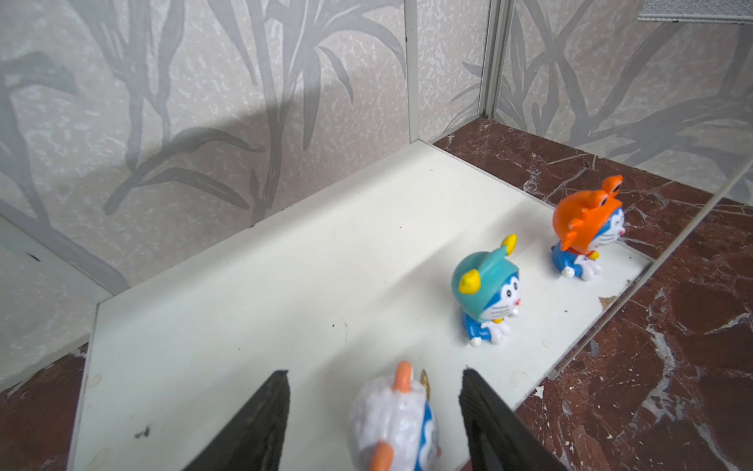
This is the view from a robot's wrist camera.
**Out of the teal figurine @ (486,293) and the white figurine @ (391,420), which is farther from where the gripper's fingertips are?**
the teal figurine

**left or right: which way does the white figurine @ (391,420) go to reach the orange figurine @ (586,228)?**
right

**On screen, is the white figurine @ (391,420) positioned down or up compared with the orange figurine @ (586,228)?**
down

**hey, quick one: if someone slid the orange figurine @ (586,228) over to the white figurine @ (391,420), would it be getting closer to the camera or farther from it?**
closer

